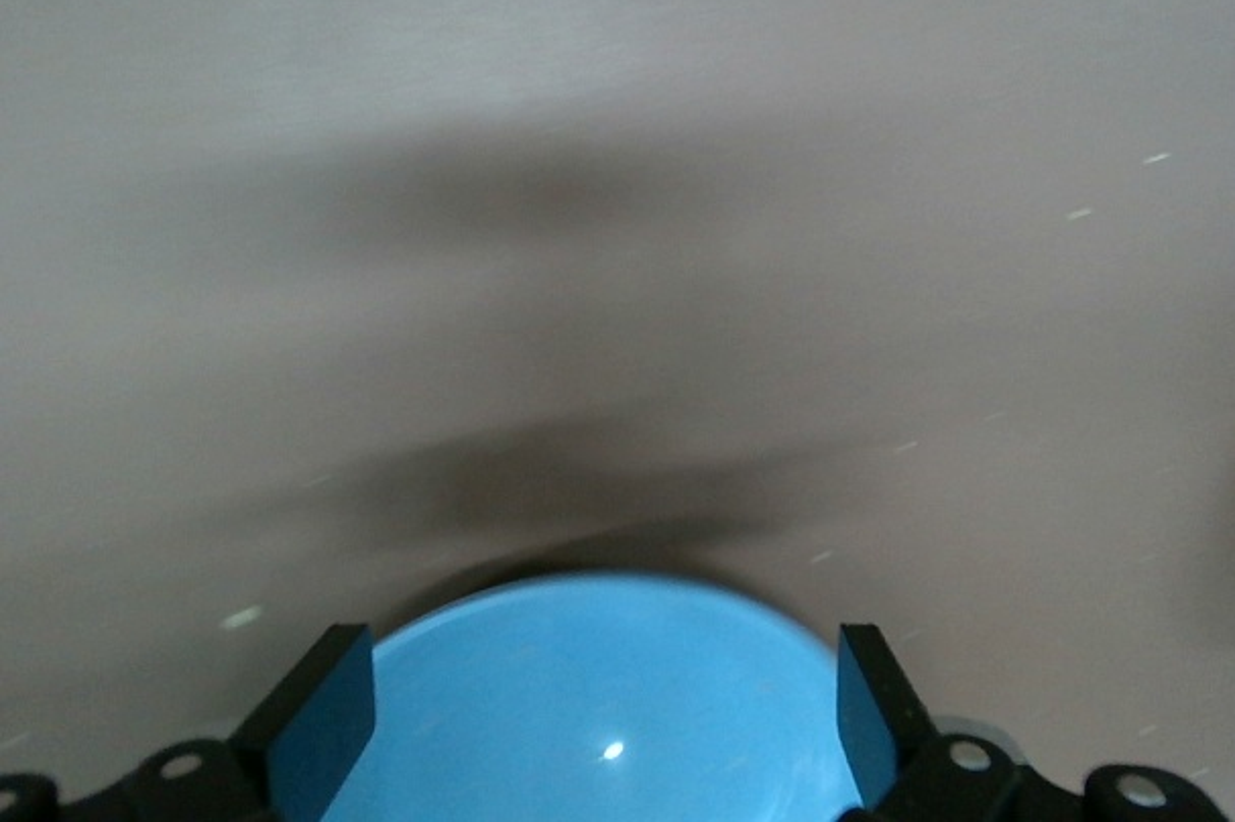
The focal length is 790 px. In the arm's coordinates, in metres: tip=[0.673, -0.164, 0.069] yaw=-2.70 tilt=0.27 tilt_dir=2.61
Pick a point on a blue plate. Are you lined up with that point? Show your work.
Blue plate: pixel (572, 698)
Going straight down, the gripper lands at: (583, 469)
Error right in the picture ≈ -0.008 m
Error up in the picture ≈ -0.078 m
Picture right, in the arm's axes = (cos(yaw), sin(yaw)) = (cos(-2.70), sin(-2.70)) = (-0.904, -0.427)
Picture up, in the arm's axes = (-sin(yaw), cos(yaw)) = (0.427, -0.904)
Move = error right * picture right + error up * picture up = -0.008 * (-0.904, -0.427) + (-0.078) * (0.427, -0.904) = (-0.026, 0.074) m
Target = tip + move = (0.673, -0.164) + (-0.026, 0.074) = (0.647, -0.090) m
Distance to move = sqrt((-0.026)^2 + 0.074^2) = 0.078 m
Lined up (within 0.02 m)? 0.078 >= 0.02, so no
